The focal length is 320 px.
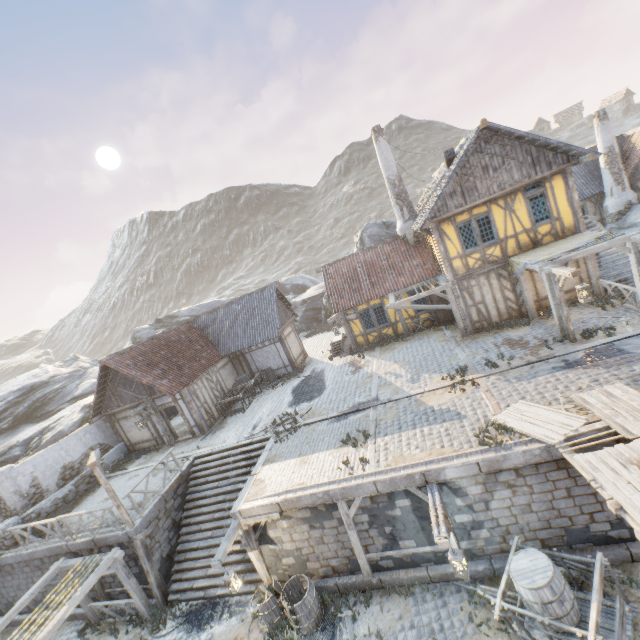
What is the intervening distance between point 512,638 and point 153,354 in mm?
18857

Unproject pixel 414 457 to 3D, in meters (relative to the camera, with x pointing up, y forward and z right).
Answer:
(-4.09, 9.52, 2.81)

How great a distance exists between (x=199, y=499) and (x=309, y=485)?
707 cm

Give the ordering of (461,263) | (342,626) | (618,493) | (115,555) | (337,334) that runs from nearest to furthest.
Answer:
(618,493)
(342,626)
(115,555)
(461,263)
(337,334)

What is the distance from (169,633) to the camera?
11055 millimetres

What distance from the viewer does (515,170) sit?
13648 millimetres

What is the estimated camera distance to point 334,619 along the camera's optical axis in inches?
369

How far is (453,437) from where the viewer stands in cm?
966

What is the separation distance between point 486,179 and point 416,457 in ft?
39.2

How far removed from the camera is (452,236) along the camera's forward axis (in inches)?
592

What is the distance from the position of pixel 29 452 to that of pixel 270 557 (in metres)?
20.2

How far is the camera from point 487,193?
1407cm

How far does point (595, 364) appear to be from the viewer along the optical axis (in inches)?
402

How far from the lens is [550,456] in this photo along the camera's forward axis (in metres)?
8.01

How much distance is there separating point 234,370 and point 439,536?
17.3m

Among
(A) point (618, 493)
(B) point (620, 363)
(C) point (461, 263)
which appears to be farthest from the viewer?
(C) point (461, 263)

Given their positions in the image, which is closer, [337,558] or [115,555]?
[337,558]

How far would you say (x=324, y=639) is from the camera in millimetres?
8977

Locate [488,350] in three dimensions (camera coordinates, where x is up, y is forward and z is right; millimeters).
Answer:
(-1322, 13875, 7306)

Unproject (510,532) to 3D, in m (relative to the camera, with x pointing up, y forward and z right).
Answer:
(-5.75, 8.66, 5.15)

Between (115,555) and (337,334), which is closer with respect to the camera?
(115,555)

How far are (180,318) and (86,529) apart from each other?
92.0ft

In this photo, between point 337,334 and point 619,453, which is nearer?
point 619,453
